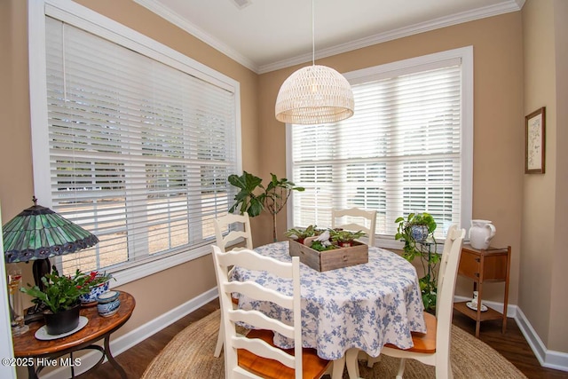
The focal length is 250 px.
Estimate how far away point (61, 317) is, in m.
1.23
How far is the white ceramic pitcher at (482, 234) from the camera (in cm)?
218.8
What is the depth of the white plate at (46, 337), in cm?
123.4
